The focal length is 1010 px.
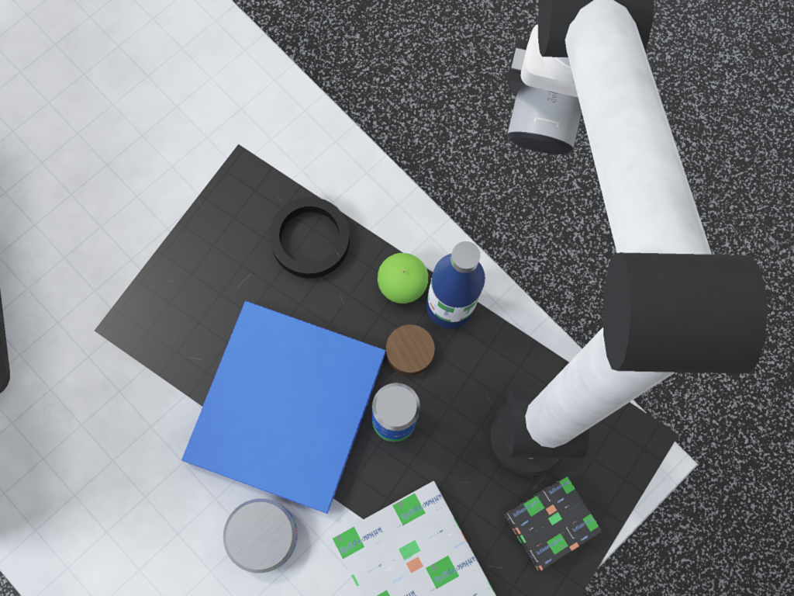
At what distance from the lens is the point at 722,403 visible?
209.3cm

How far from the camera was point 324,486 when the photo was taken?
47.21 inches

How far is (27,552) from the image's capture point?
120.1 cm

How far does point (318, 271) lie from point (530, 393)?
12.93 inches

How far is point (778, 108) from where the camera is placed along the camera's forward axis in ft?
7.393

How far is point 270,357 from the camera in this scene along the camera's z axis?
48.59 inches

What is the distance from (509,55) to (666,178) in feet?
5.519

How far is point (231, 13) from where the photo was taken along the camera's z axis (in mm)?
1373

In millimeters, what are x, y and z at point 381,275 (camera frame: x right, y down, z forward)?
(-19, -28, 1242)

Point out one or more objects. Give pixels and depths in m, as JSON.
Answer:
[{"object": "can", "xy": [395, 411], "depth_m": 1.115}]

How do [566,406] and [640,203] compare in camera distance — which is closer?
[640,203]

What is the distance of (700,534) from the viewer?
203.0cm

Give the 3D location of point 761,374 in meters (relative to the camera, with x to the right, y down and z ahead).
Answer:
(0.760, 0.160, 2.110)

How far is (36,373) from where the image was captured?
4.106 feet

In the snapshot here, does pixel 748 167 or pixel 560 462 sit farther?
pixel 748 167

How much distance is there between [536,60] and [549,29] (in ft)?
0.504

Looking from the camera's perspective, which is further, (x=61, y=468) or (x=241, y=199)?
(x=241, y=199)

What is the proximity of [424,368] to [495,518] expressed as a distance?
20.0 centimetres
